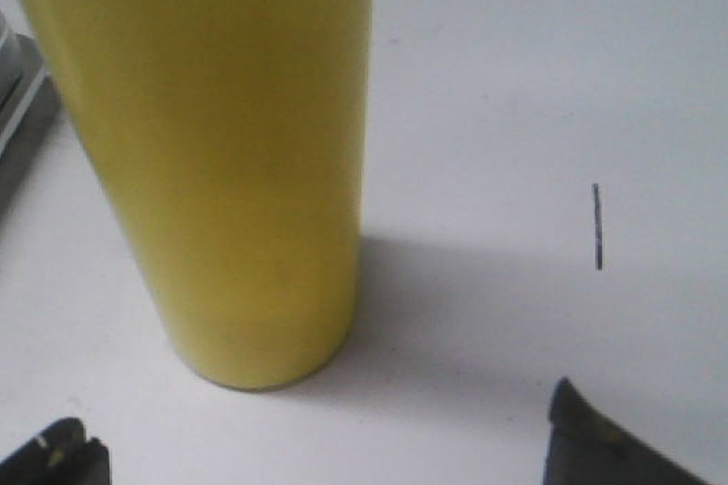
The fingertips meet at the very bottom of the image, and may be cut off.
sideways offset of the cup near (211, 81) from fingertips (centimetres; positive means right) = -2
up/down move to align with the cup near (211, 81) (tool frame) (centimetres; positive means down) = -6
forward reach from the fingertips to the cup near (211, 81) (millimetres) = 15
